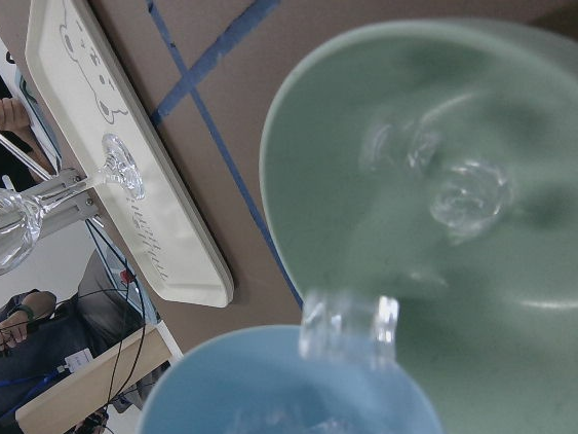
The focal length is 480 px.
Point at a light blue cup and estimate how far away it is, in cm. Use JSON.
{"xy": [245, 416], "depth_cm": 17.5}
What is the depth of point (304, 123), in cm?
16.1
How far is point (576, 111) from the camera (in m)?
0.131
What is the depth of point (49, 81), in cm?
52.8
